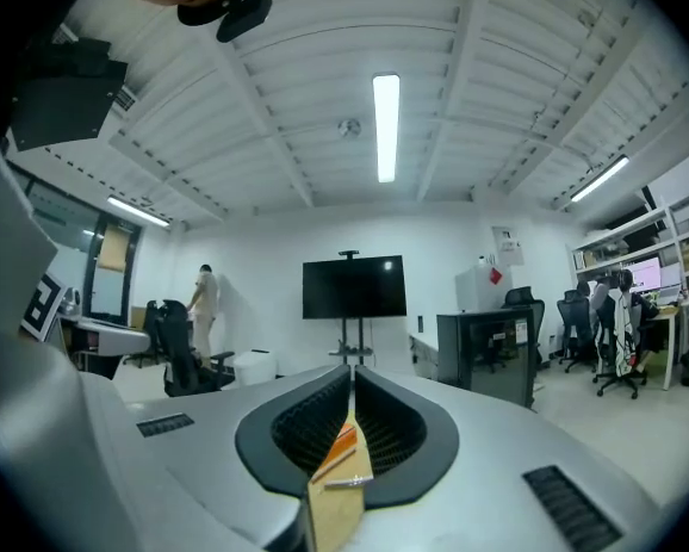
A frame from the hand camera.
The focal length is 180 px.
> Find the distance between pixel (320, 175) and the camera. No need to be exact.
Estimated at 10 feet.
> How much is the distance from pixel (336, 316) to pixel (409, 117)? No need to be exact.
It's about 9 feet.
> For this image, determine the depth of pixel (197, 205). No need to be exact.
Around 10 feet.
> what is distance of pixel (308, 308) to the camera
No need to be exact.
It's 9 feet away.
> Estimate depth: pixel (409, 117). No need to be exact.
That's 6 feet.
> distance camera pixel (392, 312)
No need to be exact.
Approximately 8 feet.
